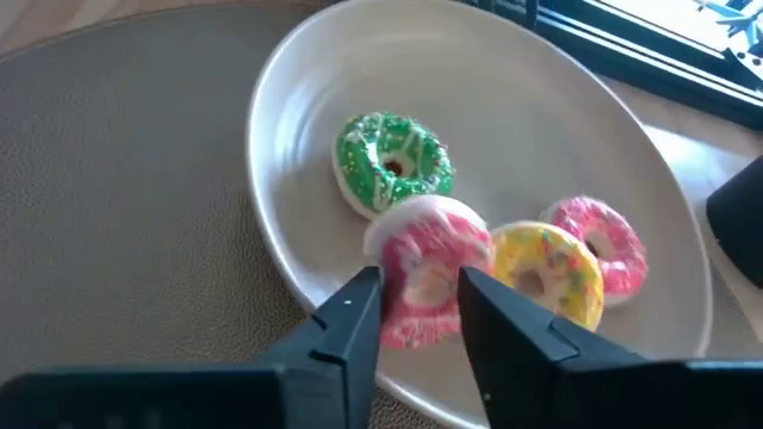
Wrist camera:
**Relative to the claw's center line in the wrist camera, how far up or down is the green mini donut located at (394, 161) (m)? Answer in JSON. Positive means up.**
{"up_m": 0.021}

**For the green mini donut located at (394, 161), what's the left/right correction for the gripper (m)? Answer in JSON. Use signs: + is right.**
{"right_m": -0.008}

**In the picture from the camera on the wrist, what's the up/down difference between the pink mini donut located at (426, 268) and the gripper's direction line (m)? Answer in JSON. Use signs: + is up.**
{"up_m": 0.003}

